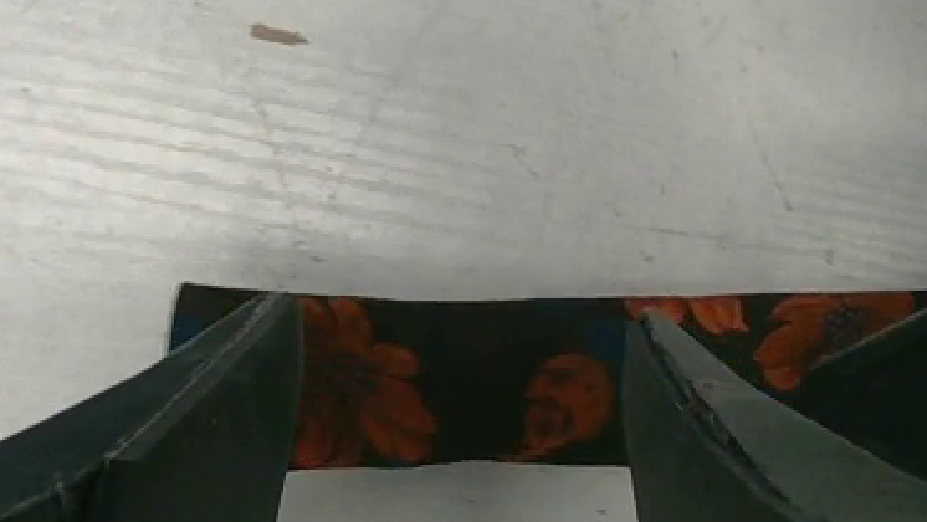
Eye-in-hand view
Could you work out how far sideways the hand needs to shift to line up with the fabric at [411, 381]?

Left by 1.2 cm.

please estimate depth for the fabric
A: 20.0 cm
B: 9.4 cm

A

